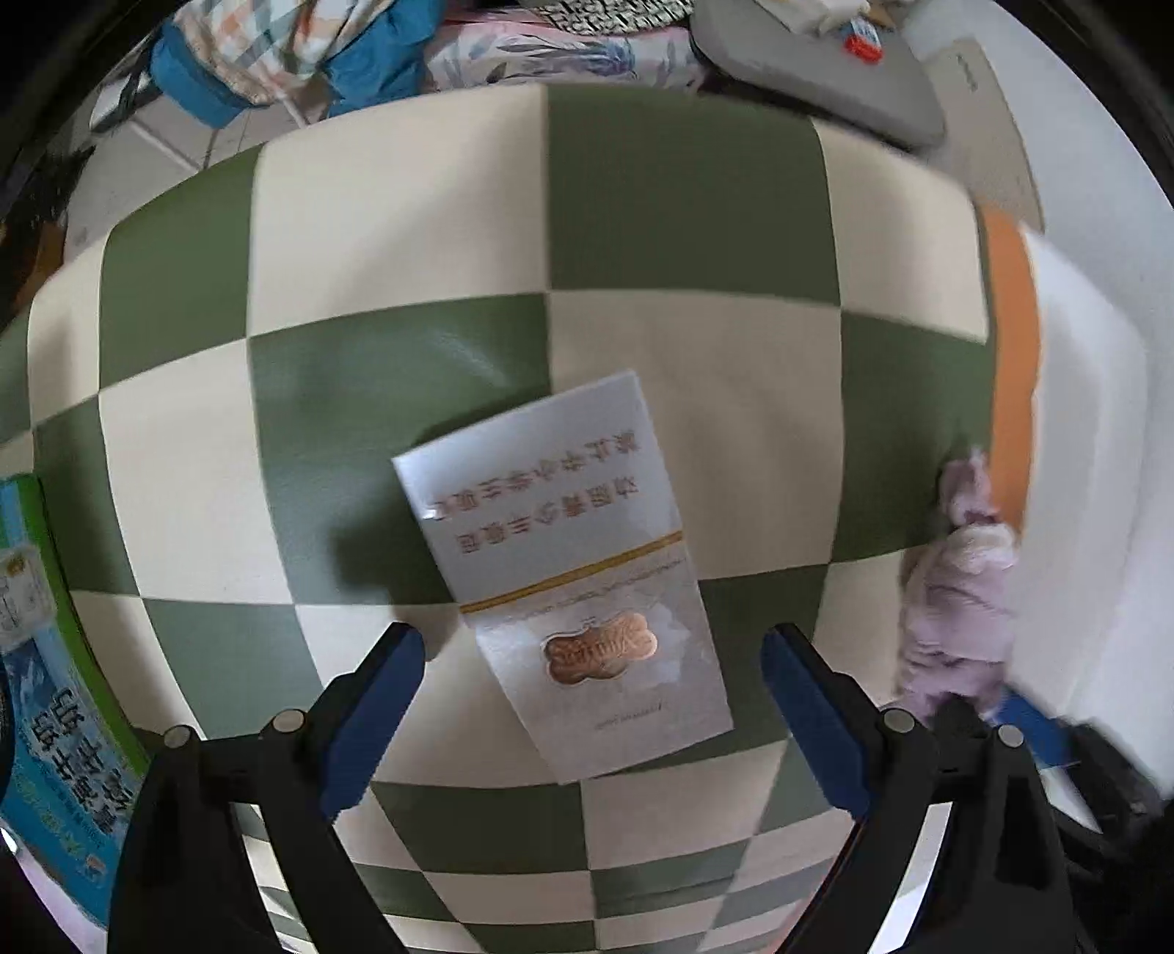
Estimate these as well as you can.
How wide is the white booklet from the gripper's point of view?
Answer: 5.7 cm.
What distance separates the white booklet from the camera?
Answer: 10.2 cm.
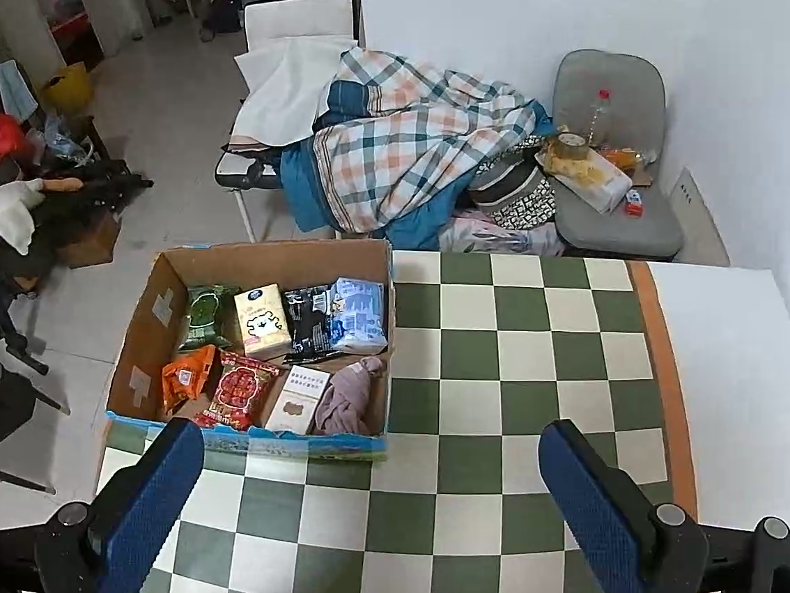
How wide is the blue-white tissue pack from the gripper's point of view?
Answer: 6.9 cm.
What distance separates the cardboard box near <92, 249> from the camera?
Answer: 165.6 cm.
